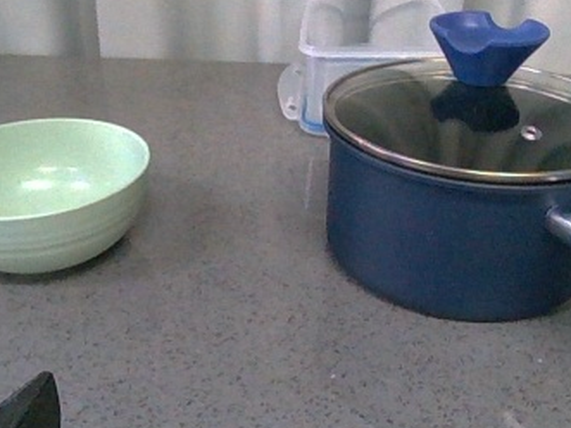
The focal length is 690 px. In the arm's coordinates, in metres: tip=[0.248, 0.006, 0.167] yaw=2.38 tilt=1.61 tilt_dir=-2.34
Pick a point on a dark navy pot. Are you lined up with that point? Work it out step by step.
Dark navy pot: pixel (478, 213)
Spot straight below the gripper: below the picture
Gap right in the picture ≈ 0.088 m
Gap up in the picture ≈ 0.216 m
Picture right, in the arm's axes = (cos(yaw), sin(yaw)) = (cos(2.38), sin(2.38)) = (-0.724, 0.690)
Picture up, in the arm's axes = (-sin(yaw), cos(yaw)) = (-0.690, -0.724)
Move = gap right × picture right + gap up × picture up = 0.088 × (-0.724, 0.690) + 0.216 × (-0.690, -0.724) = (-0.213, -0.096) m
New position = tip + move = (0.248, 0.006) + (-0.213, -0.096) = (0.035, -0.090) m
Length of the move = √((-0.213)² + (-0.096)²) = 0.234 m
Lined up (within 0.02 m)? 0.234 ≥ 0.02, so no
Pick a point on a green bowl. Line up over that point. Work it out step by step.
Green bowl: pixel (30, 185)
Spot straight below the gripper: below the picture
Gap right in the picture ≈ -0.173 m
Gap up in the picture ≈ 0.344 m
Picture right, in the arm's axes = (cos(yaw), sin(yaw)) = (cos(2.38), sin(2.38)) = (-0.724, 0.690)
Picture up, in the arm's axes = (-sin(yaw), cos(yaw)) = (-0.690, -0.724)
Move = gap right × picture right + gap up × picture up = -0.173 × (-0.724, 0.690) + 0.344 × (-0.690, -0.724) = (-0.112, -0.368) m
New position = tip + move = (0.248, 0.006) + (-0.112, -0.368) = (0.136, -0.362) m
Length of the move = √((-0.112)² + (-0.368)²) = 0.385 m
Already lined up (within 0.02 m)? 0.385 ≥ 0.02, so no
